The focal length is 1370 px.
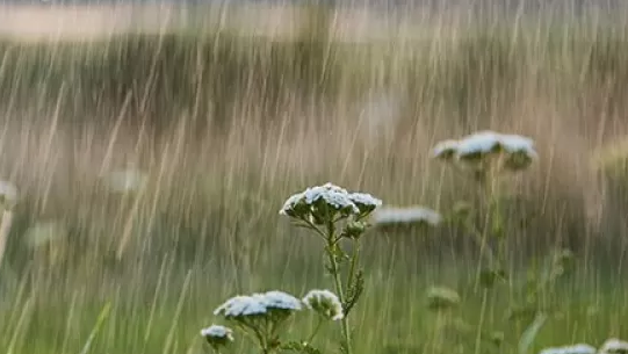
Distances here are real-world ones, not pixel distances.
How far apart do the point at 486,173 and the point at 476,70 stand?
3636mm

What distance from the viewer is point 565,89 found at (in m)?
6.23

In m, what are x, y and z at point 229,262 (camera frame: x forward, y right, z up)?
(5.00, -0.31, -0.32)

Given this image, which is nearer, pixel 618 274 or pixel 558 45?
pixel 618 274

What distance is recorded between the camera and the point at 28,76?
267 inches

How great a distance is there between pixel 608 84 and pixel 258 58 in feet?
5.44

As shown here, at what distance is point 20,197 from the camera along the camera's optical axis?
5023 millimetres

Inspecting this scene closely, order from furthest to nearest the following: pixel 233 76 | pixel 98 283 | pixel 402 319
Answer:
pixel 233 76 → pixel 98 283 → pixel 402 319

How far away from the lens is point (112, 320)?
4095 mm

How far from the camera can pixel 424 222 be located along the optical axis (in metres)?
3.08

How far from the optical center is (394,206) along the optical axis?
15.8ft

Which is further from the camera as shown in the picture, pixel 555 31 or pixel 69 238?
pixel 555 31

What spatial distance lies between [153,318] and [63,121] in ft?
6.72

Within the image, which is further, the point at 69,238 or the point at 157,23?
the point at 157,23

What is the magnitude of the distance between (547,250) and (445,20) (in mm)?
2634

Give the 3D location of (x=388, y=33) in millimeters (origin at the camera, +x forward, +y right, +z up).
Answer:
(7191, 386, 754)

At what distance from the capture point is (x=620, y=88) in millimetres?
6281

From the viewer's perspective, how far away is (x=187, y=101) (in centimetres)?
658

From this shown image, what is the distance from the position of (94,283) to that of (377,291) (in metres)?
1.26

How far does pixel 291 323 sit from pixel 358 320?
20 centimetres

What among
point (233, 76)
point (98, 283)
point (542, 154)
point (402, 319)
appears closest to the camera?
point (402, 319)

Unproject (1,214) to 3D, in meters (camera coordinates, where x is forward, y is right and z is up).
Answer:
(3.80, -0.88, -0.11)

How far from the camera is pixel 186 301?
183 inches
